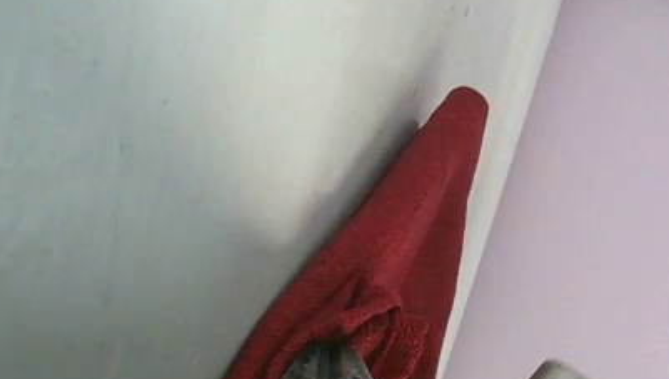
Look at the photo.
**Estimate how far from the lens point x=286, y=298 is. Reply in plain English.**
Point x=286, y=298 lies at roughly 14.1cm from the camera.

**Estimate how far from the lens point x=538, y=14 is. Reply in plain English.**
Point x=538, y=14 lies at roughly 52.8cm from the camera.

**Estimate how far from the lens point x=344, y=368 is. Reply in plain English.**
Point x=344, y=368 lies at roughly 12.2cm from the camera.

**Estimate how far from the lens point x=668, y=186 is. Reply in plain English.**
Point x=668, y=186 lies at roughly 80.1cm from the camera.

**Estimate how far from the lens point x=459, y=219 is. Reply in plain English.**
Point x=459, y=219 lies at roughly 21.1cm from the camera.

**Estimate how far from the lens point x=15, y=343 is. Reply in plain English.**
Point x=15, y=343 lies at roughly 6.4cm from the camera.

